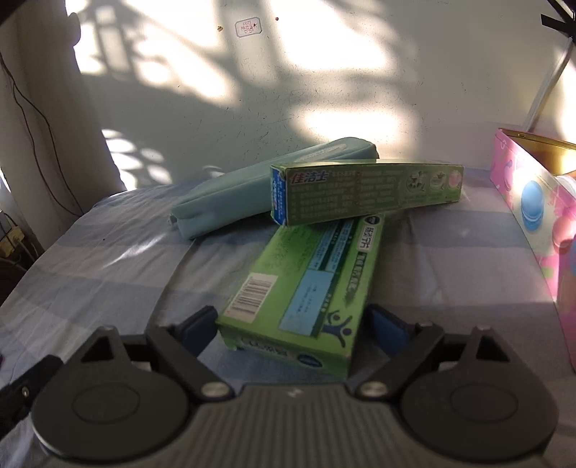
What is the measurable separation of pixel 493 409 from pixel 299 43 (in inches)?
14.45

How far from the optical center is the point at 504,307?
137 mm

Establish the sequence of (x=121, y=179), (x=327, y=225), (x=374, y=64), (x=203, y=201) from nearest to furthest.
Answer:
(x=327, y=225), (x=203, y=201), (x=374, y=64), (x=121, y=179)

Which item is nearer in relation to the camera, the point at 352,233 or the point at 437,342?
the point at 437,342

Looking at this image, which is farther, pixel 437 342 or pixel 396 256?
pixel 396 256

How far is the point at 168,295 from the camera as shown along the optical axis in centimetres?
20.6

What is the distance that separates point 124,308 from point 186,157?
0.286 m

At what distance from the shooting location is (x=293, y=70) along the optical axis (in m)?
0.287

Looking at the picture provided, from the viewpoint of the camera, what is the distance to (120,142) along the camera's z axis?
0.392 metres

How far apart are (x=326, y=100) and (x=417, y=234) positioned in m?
0.214

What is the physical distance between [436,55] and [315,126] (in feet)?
0.639

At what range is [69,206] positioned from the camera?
0.479 metres

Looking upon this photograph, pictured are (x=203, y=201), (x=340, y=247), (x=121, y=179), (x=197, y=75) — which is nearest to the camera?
(x=340, y=247)

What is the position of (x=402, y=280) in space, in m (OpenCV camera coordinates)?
(0.075, 0.022, 0.177)

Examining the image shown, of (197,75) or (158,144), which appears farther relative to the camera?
(158,144)

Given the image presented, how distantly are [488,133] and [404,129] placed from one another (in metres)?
0.129

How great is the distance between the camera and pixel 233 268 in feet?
0.715

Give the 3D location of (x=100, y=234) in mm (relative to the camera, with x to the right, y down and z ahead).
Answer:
(-299, -21, 332)

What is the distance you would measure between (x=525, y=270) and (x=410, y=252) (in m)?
0.104

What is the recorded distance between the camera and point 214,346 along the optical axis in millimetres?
161

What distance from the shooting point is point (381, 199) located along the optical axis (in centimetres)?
19.6

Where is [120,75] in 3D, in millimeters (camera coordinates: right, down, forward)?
(-289, -287, 303)

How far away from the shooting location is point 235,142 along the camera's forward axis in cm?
37.0
